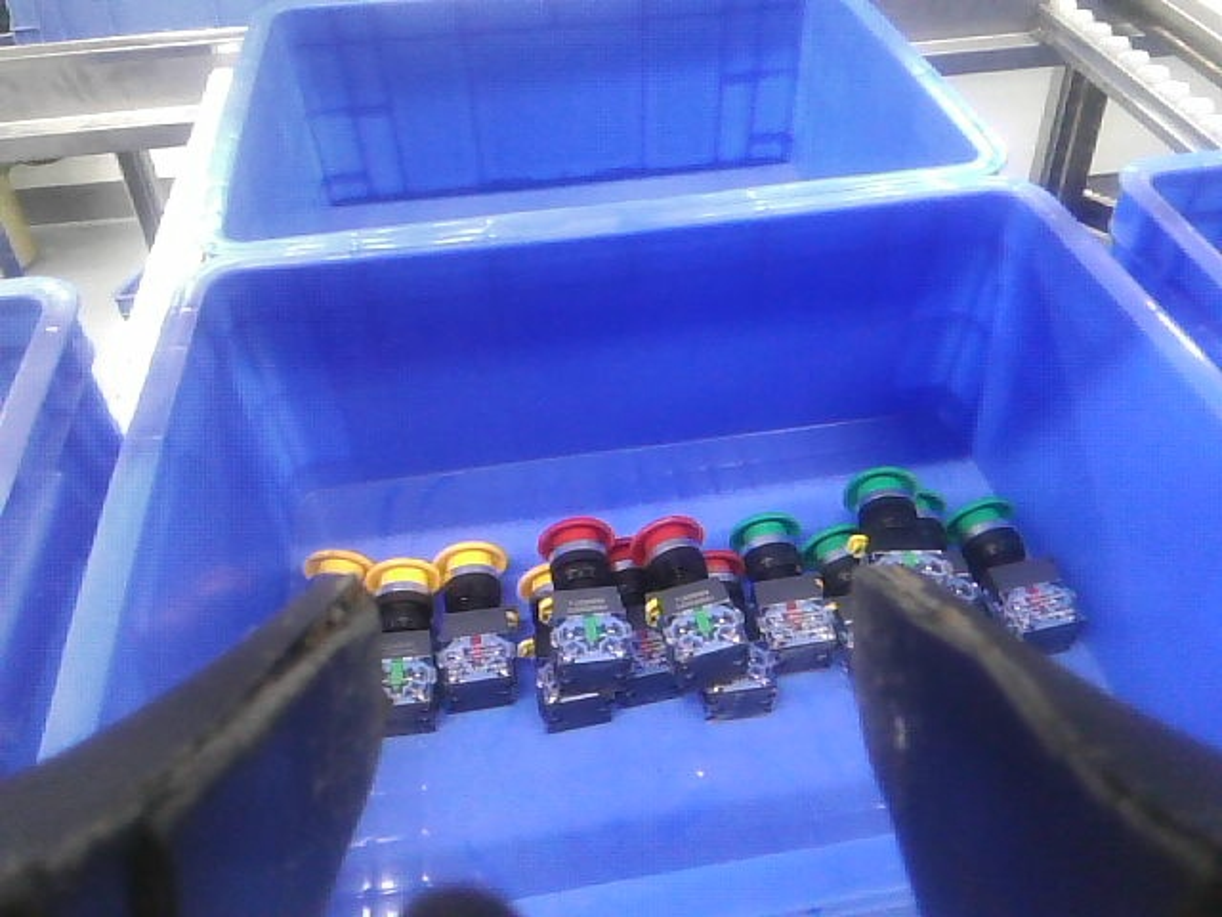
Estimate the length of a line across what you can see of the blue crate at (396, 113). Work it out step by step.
Physical span ≈ 43.1 cm
Opposite edges: (222, 126), (953, 92)
Span in the image = √((953 − 222)² + (126 − 92)²) = 732 px
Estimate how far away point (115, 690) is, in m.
0.293
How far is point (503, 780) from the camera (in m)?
0.426
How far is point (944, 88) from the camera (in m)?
0.571
